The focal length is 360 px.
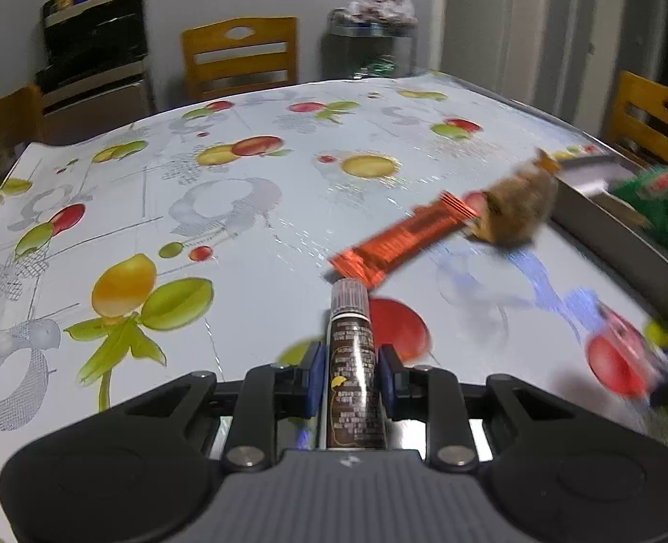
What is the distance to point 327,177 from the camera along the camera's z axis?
31.9 centimetres

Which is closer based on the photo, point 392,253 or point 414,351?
point 414,351

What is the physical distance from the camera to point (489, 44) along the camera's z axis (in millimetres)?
1962

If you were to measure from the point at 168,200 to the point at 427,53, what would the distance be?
1.70 m

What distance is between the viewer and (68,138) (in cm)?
78.5

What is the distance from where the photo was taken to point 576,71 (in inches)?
87.31

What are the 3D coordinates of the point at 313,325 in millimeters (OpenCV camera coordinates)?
(-11, 30, 192)

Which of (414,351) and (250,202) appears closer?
(414,351)

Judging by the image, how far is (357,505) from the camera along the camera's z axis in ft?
0.16

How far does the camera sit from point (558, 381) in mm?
156

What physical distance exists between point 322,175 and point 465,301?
7.21 inches

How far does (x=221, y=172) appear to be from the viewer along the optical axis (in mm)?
336

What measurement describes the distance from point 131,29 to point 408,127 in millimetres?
1115

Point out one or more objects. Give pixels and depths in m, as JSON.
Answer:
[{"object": "brown snack bag", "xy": [517, 212], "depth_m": 0.226}, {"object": "orange bar", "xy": [404, 240], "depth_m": 0.228}, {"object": "tray", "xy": [620, 229], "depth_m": 0.204}, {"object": "dark snack tube", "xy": [352, 363], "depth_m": 0.138}]

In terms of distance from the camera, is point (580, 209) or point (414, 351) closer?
point (414, 351)

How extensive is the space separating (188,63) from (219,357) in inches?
47.74

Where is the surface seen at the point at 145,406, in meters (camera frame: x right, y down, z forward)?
(-0.047, 0.034, 0.076)

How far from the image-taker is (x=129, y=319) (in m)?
0.19
